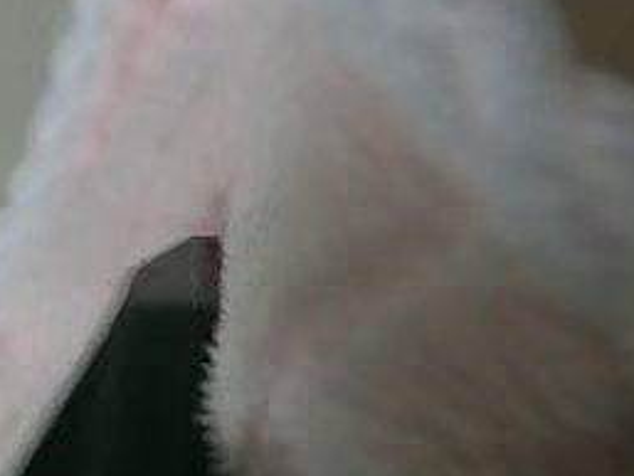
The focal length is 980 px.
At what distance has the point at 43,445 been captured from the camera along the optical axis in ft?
0.202

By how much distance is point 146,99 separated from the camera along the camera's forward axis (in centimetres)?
10.6

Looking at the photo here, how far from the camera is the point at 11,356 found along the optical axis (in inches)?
4.98

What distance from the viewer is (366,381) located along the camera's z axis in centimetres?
6.3

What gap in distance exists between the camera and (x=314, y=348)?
65mm

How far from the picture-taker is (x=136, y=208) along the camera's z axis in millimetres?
106

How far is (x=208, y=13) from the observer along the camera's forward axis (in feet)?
0.312

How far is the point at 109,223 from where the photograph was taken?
11.1 cm
